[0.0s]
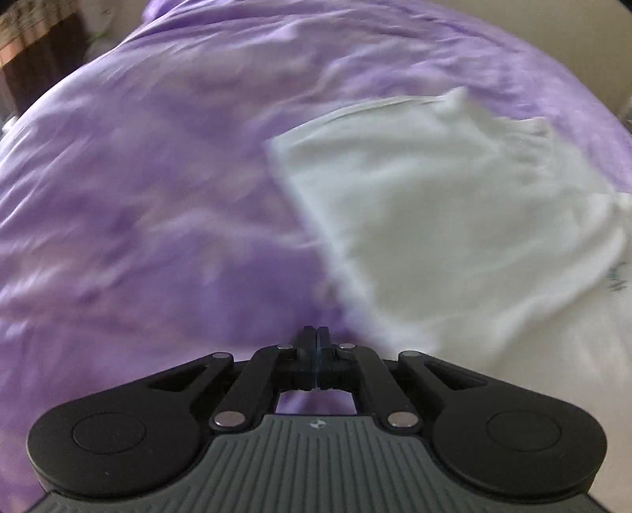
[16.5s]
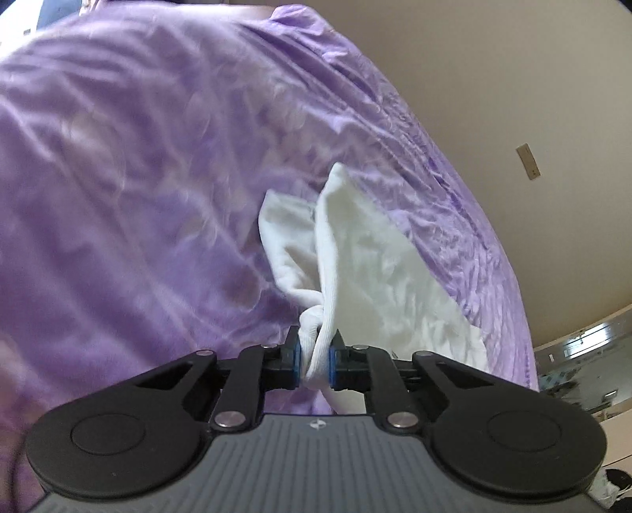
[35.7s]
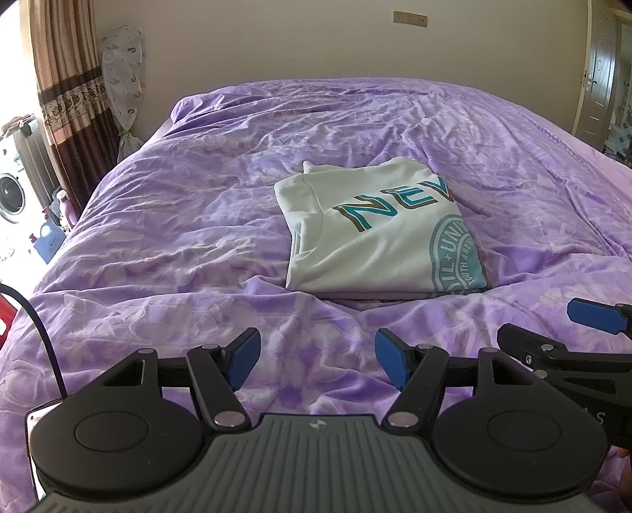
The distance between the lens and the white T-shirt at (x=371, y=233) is 353 mm.
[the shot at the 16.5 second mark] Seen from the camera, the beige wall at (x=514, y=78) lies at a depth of 1161 mm.
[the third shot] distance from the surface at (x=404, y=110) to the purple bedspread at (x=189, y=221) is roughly 776 mm
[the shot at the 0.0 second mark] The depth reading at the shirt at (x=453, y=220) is 188 mm.
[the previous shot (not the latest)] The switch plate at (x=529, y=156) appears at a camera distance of 1422 mm.
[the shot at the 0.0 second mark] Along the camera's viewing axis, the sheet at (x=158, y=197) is 169 mm out.
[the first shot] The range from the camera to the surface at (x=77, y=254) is 135 mm.
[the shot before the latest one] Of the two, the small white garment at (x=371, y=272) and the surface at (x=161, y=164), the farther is the small white garment at (x=371, y=272).
